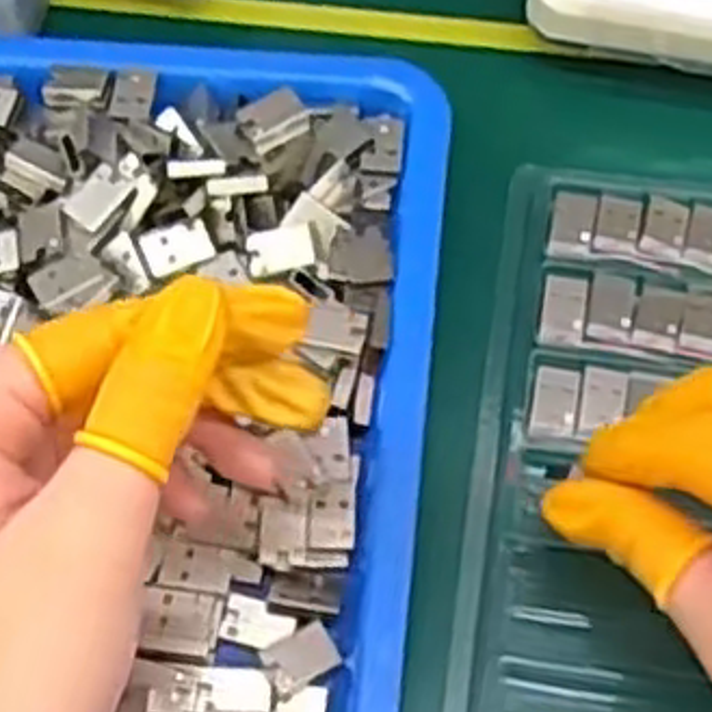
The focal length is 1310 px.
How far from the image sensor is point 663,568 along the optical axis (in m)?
0.280

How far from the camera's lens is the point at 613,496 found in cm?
29.1

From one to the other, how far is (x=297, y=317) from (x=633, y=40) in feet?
0.527

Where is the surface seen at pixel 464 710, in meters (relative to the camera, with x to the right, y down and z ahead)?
(0.026, 0.086, 0.317)

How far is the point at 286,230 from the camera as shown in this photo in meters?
0.354

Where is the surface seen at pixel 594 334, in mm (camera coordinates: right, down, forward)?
(64, -6, 359)

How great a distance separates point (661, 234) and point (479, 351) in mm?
61

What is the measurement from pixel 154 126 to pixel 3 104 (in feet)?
0.149

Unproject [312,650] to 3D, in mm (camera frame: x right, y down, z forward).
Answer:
(-11, 71, 317)

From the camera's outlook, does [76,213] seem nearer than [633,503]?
No

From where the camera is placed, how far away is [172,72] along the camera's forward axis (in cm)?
38.3

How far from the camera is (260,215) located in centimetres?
35.4

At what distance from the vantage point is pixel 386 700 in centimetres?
29.5

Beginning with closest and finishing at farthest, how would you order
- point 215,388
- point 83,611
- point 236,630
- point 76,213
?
point 83,611
point 215,388
point 236,630
point 76,213

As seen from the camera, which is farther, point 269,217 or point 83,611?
point 269,217

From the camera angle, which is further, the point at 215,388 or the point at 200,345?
the point at 215,388

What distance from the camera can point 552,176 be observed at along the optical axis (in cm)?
38.2

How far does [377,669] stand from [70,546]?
0.091 meters

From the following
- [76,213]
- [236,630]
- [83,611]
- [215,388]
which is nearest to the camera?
[83,611]

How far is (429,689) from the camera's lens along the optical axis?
32.7 centimetres

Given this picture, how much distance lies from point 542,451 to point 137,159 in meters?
0.136

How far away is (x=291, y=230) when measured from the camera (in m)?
0.354
